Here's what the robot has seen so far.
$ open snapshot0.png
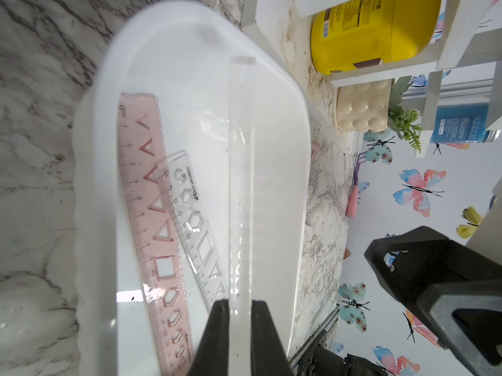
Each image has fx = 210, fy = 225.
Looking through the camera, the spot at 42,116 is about 8.9 centimeters away.
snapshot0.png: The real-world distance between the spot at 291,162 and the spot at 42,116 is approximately 16.4 centimeters.
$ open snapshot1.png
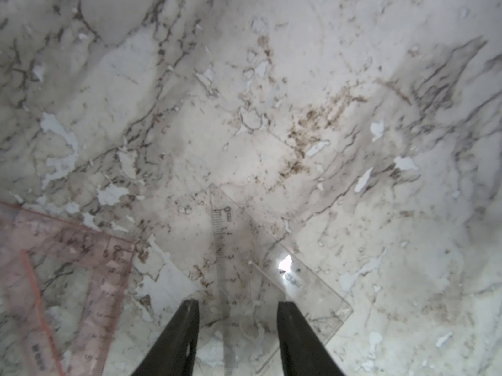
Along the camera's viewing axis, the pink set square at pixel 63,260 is 8.9 centimeters out.
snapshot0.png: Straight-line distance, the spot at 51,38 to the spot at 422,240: 24.6 centimeters.
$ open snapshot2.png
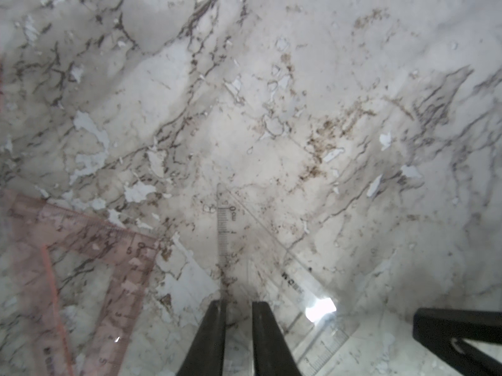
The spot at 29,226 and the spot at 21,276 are 2.0 centimeters apart.
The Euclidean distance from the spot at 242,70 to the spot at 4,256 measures 12.8 centimeters.
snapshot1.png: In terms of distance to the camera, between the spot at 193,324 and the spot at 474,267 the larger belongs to the spot at 474,267.
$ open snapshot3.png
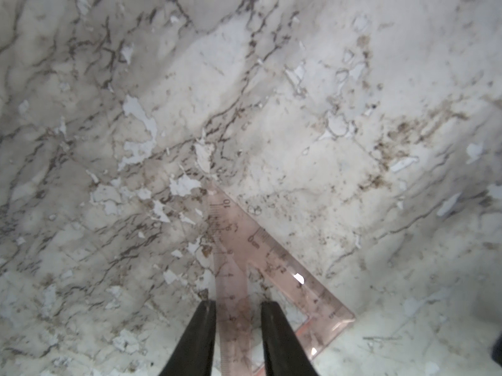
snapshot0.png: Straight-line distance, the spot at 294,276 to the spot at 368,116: 33.0 centimeters.
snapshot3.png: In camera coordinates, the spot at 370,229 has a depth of 9.5 centimeters.
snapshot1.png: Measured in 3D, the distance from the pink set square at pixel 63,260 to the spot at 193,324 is 6.5 centimeters.
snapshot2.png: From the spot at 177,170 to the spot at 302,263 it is 7.2 centimeters.
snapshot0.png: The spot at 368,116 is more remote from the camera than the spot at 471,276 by 23.9 centimeters.
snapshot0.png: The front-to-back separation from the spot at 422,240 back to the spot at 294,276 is 3.1 centimeters.
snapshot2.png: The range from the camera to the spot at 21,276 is 8.3 centimeters.
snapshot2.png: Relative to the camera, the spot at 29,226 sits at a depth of 8.3 centimeters.
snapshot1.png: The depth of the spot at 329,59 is 9.6 centimeters.
